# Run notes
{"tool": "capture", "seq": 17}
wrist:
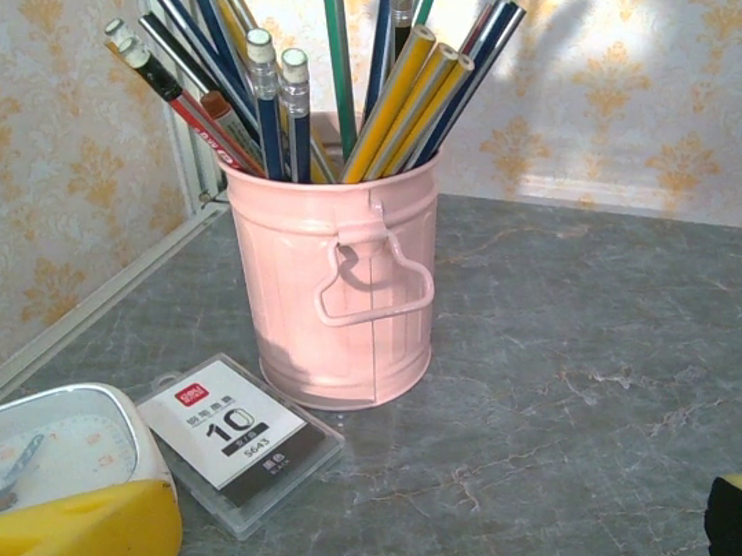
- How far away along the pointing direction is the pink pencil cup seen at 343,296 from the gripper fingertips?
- 0.131m or so.
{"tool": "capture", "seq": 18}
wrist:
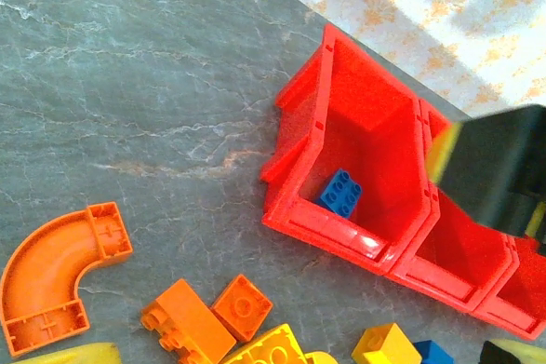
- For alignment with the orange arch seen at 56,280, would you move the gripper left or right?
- It's left for the orange arch seen at 56,280.
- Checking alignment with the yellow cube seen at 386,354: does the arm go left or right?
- I'm going with right.
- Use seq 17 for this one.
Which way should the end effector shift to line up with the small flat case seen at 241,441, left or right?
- Looks like left.
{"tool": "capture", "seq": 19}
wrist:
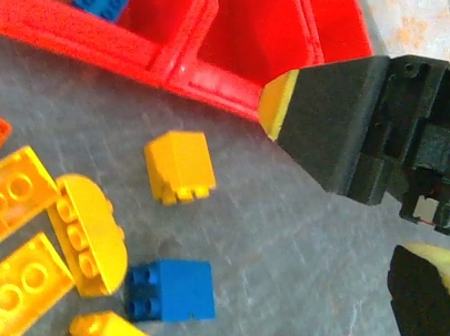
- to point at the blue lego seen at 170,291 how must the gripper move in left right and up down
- Needs 0.001m to the left and 0.124m down to point at the blue lego seen at 170,291.
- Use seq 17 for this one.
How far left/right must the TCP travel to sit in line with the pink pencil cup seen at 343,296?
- Approximately 0.038m to the left.
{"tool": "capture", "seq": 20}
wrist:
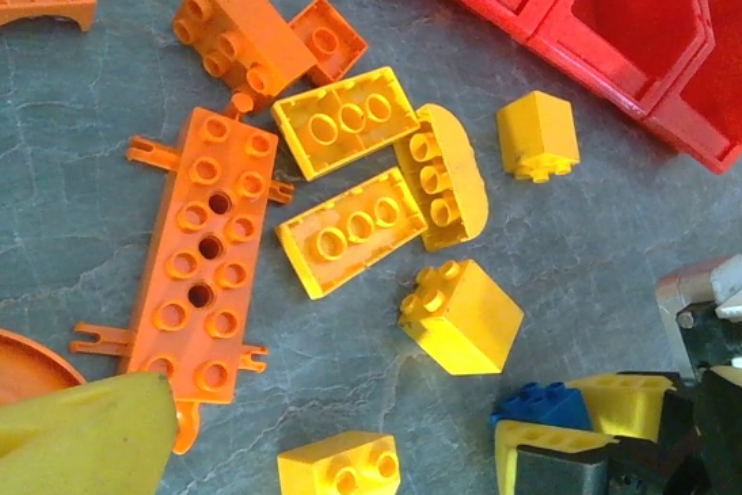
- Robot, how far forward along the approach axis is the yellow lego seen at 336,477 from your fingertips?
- Roughly 0.044m.
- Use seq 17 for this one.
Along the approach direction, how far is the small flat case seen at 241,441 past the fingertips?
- Approximately 0.110m.
